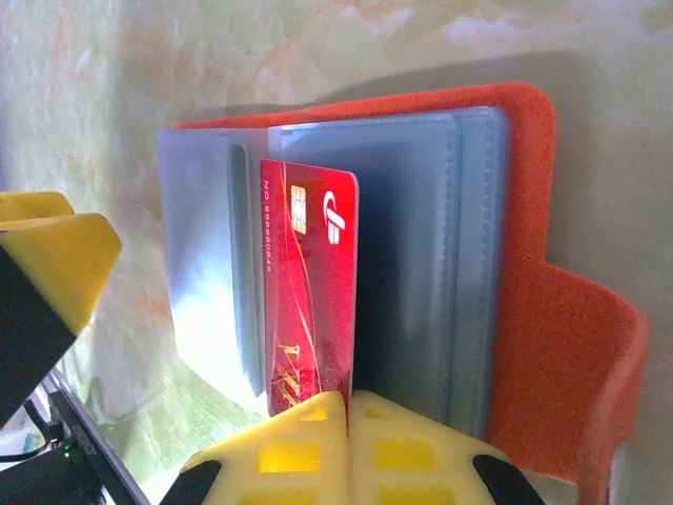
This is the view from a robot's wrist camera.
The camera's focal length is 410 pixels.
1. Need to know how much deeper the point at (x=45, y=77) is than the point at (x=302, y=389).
17.3 cm
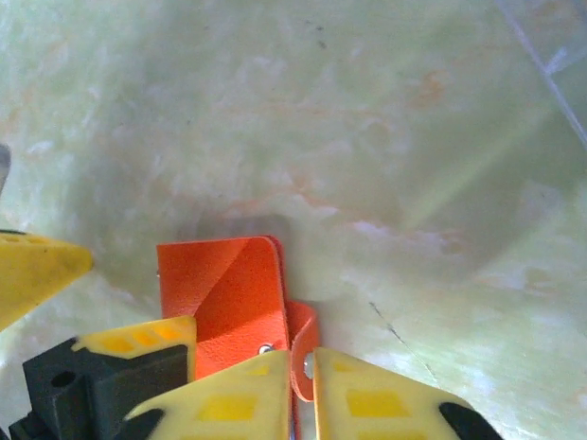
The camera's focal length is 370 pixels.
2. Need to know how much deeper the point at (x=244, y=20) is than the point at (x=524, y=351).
4.9 cm
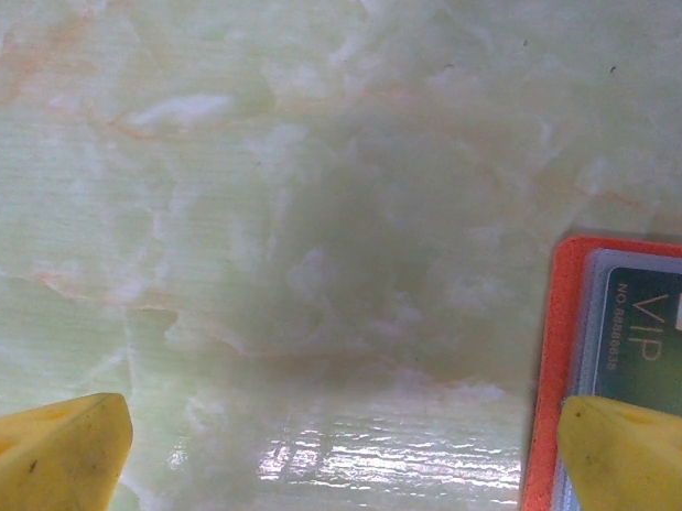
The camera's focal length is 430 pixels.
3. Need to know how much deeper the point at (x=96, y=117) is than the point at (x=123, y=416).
3.8 cm
